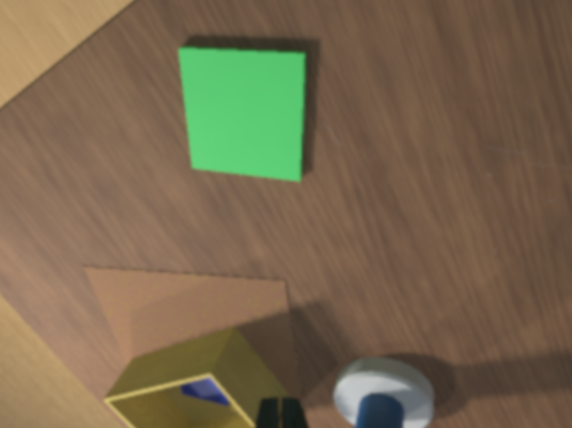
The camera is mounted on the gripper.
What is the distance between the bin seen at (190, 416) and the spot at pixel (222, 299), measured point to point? Approx. 21.3 centimeters.
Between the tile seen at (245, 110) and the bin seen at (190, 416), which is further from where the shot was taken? The bin.
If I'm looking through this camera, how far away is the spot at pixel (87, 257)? Approx. 47.2 centimeters.
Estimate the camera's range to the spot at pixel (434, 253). Approx. 36.7 centimeters.
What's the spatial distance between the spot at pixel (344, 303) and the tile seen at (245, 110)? Approx. 18.0 centimeters.
